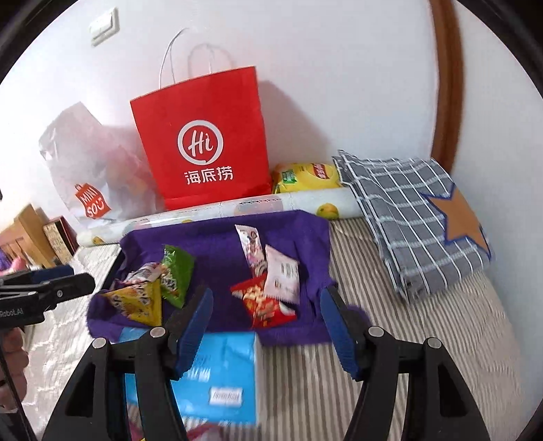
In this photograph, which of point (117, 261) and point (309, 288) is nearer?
point (309, 288)

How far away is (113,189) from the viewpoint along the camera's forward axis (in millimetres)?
344

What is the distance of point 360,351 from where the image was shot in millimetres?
58

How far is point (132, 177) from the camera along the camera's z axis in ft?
1.245

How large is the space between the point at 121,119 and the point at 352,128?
547mm

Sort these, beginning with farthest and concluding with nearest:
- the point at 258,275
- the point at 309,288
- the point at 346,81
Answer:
the point at 346,81, the point at 258,275, the point at 309,288

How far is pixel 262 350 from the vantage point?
201 mm

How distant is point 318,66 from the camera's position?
1.153ft

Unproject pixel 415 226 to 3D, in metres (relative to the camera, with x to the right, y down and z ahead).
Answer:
(0.238, 0.006, 0.297)

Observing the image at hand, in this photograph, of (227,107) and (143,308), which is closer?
(143,308)

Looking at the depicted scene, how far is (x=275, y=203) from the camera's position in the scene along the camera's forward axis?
36.5 centimetres

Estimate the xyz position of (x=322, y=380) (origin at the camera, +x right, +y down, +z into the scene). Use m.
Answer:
(0.054, 0.165, 0.173)

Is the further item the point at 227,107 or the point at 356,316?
the point at 227,107

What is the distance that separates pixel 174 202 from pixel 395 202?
1.415 feet

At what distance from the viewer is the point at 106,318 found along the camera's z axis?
0.728 ft

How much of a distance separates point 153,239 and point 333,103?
0.462 m

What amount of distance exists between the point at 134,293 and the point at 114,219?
0.247 meters

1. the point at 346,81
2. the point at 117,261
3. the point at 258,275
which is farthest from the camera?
the point at 346,81

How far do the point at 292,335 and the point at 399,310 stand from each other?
0.150 m

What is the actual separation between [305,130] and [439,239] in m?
0.349

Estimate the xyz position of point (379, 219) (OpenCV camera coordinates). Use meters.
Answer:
(0.156, -0.004, 0.283)

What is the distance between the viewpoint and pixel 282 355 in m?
0.202

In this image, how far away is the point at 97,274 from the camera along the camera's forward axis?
1.043 ft
